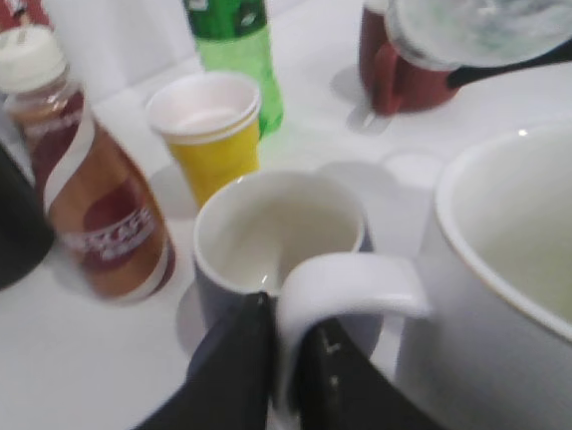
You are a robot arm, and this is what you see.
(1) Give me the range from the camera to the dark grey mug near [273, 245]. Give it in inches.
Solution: That's 10.5 inches.
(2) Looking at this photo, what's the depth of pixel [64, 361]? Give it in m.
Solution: It's 0.274 meters away.
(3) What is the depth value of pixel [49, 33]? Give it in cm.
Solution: I'd say 21.4 centimeters.
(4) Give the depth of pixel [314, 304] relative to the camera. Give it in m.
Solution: Roughly 0.095 meters from the viewpoint.
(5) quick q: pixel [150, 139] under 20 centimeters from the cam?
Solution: No.
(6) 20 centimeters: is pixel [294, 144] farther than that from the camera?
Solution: Yes.
